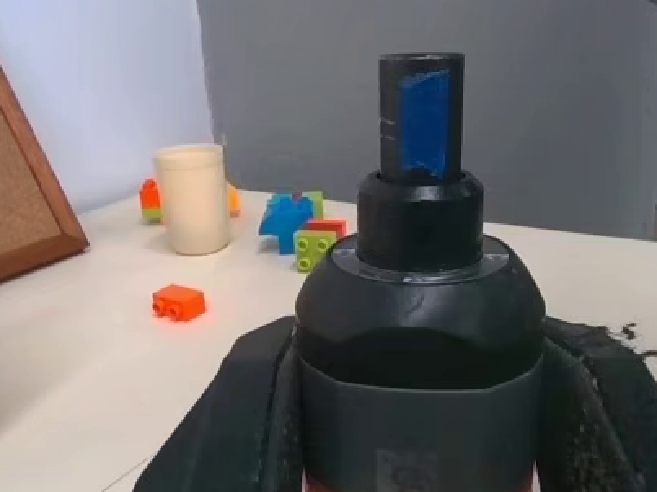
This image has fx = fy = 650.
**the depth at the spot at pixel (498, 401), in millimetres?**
About 76 mm

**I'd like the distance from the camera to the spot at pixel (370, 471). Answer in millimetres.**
About 80 mm

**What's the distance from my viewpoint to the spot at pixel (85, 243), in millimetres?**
About 597 mm

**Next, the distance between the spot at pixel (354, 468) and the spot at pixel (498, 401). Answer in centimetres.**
About 2.0 cm

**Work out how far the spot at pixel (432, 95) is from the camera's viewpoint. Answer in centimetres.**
About 7.8 cm

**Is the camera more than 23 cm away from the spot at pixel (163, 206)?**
Yep

